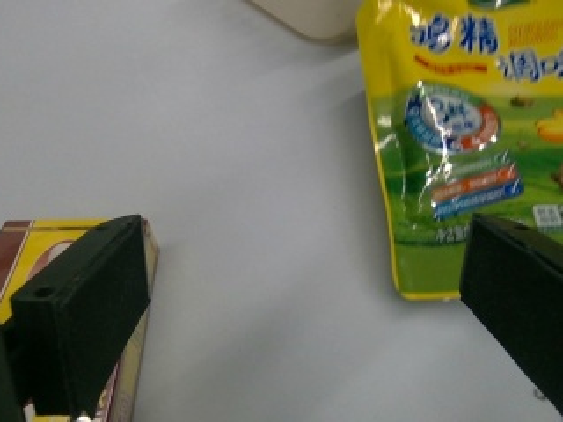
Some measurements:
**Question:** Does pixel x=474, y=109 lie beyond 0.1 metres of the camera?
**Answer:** Yep

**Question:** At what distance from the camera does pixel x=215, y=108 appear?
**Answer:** 0.236 metres

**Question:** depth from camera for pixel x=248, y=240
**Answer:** 0.179 metres

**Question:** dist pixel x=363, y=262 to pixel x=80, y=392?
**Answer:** 0.131 metres

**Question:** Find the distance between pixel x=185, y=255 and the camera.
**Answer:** 0.172 metres

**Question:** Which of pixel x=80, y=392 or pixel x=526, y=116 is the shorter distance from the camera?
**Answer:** Pixel x=80, y=392

